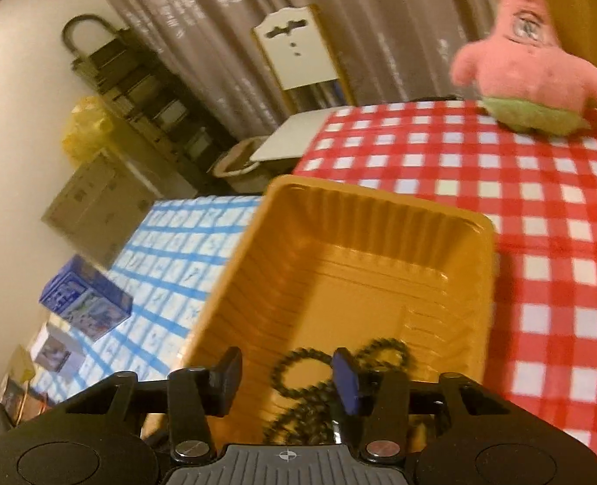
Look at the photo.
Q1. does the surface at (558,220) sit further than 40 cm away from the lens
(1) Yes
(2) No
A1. (2) No

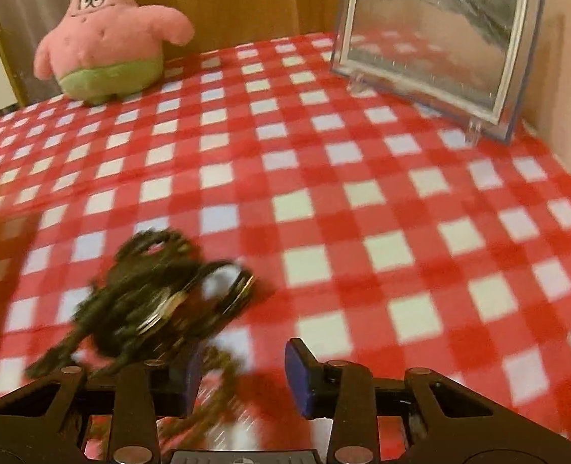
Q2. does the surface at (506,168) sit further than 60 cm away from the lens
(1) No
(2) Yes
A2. (1) No

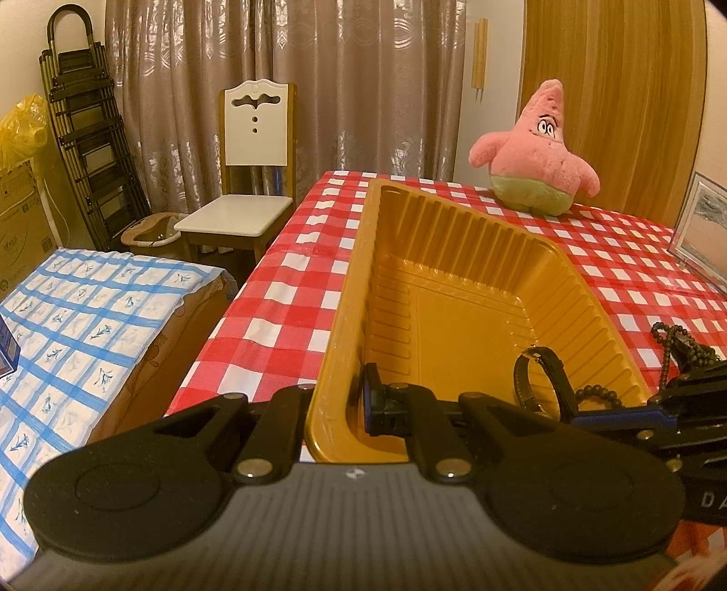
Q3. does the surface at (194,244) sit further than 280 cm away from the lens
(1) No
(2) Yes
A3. (1) No

